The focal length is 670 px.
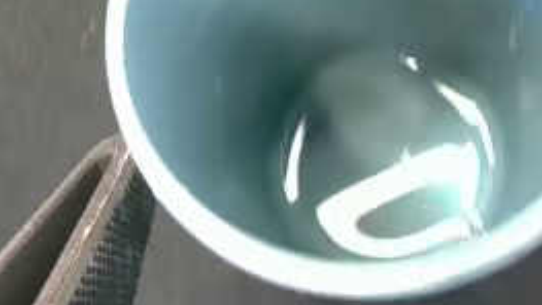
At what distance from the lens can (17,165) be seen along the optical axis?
202mm

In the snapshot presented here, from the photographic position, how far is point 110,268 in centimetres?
10.0

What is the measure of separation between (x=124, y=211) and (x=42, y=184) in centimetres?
10.2

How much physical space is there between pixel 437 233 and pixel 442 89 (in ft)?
0.117

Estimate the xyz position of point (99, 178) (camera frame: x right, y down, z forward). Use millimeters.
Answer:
(-27, 4, 110)

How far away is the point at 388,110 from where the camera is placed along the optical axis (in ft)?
0.541

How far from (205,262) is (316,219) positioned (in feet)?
0.123

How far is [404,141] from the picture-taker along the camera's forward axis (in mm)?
163

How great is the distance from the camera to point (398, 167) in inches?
6.39

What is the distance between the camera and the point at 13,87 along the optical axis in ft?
0.685

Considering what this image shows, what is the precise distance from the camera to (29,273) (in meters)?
0.095

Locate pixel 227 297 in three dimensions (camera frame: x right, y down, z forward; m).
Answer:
(-0.011, 0.039, 0.180)

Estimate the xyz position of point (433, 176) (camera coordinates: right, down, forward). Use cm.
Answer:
(4.0, 0.6, 16.0)

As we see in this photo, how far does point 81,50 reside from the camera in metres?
0.207

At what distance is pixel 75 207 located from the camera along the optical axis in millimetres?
106
